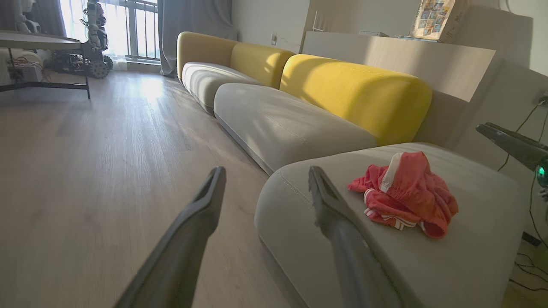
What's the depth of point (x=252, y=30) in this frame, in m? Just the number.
2.81
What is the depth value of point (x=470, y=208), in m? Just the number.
0.55
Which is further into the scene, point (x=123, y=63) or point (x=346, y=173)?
point (x=123, y=63)
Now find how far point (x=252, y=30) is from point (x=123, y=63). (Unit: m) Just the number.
1.85
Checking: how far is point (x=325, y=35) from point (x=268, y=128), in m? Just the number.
1.29
